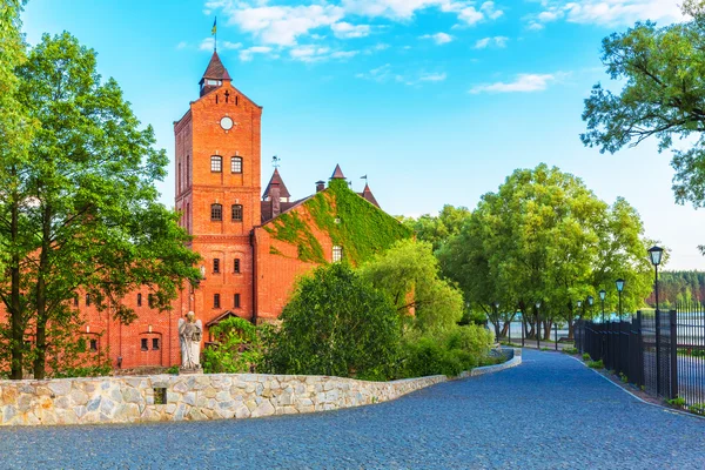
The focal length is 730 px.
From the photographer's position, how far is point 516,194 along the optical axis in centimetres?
5781

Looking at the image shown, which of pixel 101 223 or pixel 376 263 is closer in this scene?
pixel 101 223

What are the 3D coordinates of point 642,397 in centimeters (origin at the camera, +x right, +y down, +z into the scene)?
(708, 398, 1778)

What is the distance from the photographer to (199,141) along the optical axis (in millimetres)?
48844

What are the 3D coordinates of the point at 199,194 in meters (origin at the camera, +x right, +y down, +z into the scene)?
(-10.29, -2.72, 48.81)

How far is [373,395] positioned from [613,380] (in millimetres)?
9518

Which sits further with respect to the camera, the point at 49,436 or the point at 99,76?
the point at 99,76

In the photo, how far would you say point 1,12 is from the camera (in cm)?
1298

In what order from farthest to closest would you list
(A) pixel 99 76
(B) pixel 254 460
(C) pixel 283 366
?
1. (A) pixel 99 76
2. (C) pixel 283 366
3. (B) pixel 254 460

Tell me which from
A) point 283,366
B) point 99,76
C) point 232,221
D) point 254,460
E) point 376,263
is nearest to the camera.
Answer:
point 254,460

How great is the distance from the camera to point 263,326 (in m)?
19.8

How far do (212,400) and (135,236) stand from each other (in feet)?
31.7

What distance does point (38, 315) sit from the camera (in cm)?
2188

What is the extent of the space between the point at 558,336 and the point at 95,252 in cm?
5435

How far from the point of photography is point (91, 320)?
43.7 metres

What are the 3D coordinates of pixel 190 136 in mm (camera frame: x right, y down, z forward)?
(-10917, -6629, 49125)

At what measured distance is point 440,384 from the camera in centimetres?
2261

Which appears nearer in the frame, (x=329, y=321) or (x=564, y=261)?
(x=329, y=321)

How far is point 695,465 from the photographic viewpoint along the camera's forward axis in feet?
31.6

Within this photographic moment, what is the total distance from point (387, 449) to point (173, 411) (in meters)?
5.06

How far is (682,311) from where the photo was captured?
1530 centimetres

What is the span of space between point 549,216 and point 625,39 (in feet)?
117

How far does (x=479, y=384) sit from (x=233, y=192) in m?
30.9
